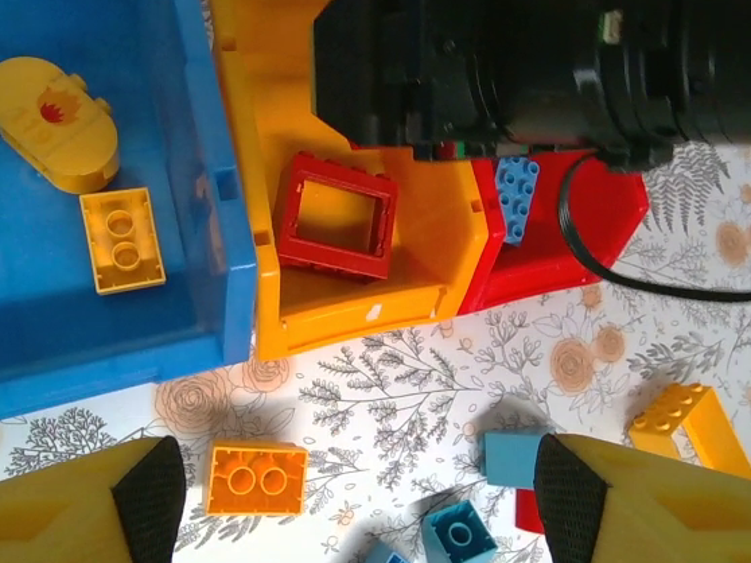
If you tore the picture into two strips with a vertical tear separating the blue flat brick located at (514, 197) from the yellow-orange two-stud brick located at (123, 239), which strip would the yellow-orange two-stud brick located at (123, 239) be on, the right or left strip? left
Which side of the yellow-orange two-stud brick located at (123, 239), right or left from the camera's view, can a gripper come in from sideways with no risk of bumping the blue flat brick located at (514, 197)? left
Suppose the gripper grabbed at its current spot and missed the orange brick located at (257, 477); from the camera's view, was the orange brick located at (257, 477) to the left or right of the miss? left
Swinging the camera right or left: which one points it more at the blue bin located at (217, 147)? left
